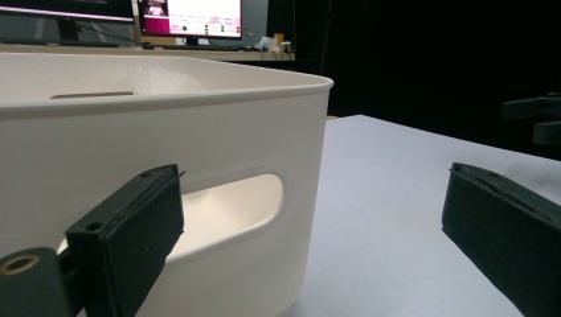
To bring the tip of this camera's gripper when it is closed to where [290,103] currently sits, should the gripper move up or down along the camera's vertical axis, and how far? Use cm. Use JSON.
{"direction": "up", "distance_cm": 3.1}

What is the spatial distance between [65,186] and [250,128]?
0.180ft

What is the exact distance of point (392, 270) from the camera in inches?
9.17

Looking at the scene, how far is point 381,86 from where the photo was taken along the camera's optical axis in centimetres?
145.2

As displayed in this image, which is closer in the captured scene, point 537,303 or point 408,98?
point 537,303

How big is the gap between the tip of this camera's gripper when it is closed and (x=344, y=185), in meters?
0.27

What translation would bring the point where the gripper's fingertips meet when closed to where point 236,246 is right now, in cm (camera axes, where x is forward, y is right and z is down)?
(1.2, -2.9, 3.1)

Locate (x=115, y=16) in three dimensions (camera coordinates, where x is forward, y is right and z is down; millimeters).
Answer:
(1503, -872, -752)

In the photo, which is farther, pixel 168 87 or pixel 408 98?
pixel 408 98

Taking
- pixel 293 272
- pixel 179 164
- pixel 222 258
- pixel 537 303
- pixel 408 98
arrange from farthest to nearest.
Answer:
pixel 408 98
pixel 293 272
pixel 222 258
pixel 179 164
pixel 537 303

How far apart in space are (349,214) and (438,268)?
9.8cm

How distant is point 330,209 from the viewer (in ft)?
1.04

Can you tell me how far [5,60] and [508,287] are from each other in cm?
35.8

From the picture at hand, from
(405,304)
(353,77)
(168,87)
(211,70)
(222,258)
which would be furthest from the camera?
(353,77)

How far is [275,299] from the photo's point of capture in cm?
17.2

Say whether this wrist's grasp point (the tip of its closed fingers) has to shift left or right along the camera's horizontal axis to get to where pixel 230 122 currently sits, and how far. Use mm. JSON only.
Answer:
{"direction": "left", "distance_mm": 26}

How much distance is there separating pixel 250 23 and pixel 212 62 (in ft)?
8.62

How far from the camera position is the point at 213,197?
30.6 centimetres

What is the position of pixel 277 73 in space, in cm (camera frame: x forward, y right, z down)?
(18.9, -0.3, -5.6)

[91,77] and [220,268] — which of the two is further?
[91,77]

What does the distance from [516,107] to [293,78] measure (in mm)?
395

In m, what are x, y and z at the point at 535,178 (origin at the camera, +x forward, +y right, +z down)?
(0.411, 0.367, 0.030)

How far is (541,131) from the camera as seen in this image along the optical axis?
0.31m

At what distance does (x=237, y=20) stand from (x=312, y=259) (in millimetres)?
1887

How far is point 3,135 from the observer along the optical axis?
0.206ft

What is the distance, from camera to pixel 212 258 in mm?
116

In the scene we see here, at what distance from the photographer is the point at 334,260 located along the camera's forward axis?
0.24 meters
